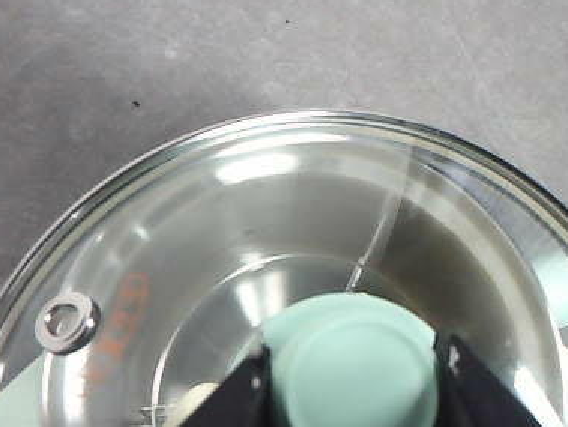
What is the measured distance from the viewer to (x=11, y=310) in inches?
6.67

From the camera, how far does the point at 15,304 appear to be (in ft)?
0.558

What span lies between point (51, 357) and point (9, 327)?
12mm

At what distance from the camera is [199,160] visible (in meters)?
0.183

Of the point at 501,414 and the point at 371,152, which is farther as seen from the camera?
the point at 371,152

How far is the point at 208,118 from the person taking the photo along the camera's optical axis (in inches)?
15.49

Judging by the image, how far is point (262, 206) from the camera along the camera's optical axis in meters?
0.185

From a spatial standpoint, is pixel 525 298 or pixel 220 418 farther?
pixel 525 298

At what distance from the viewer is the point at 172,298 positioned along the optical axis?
0.180 meters

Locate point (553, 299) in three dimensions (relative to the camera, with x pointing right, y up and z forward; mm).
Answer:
(70, -23, 172)

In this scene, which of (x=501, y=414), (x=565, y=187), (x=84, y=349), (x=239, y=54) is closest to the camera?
(x=501, y=414)

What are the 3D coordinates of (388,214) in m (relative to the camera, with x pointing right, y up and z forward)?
(0.028, 0.000, 0.184)

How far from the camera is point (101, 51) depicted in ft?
1.333

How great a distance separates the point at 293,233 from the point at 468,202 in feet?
0.157

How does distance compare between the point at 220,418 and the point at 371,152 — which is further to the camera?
the point at 371,152

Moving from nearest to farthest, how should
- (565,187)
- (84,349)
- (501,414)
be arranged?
1. (501,414)
2. (84,349)
3. (565,187)

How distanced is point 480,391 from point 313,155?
99mm

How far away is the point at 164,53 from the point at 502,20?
21.1 centimetres

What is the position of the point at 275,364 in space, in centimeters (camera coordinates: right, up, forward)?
(-0.1, -2.5, 11.3)

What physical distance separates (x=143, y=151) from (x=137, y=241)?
8.48 inches

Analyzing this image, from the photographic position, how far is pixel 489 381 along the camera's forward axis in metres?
0.100

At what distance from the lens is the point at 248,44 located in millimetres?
411
